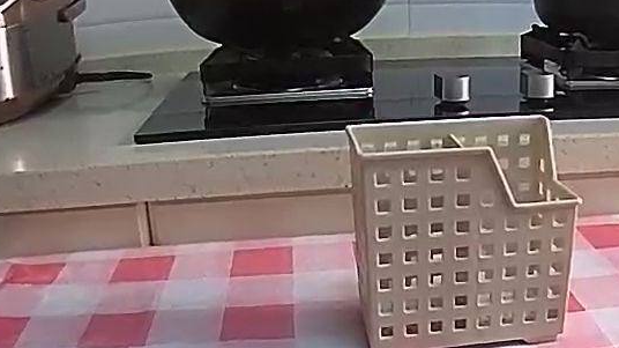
breadth of the basket: 14.7cm
further back: the wok or the basket: The wok
point-to-point distance the wok at (292, 13)–the basket at (465, 216): 47.0cm
